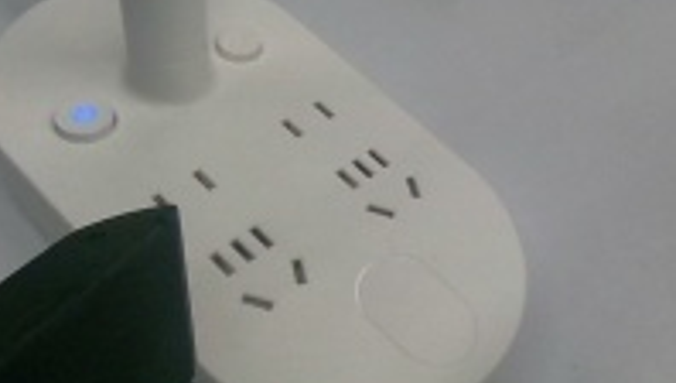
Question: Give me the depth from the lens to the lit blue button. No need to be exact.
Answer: ~22 centimetres

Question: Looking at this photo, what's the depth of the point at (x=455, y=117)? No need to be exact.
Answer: ~28 centimetres

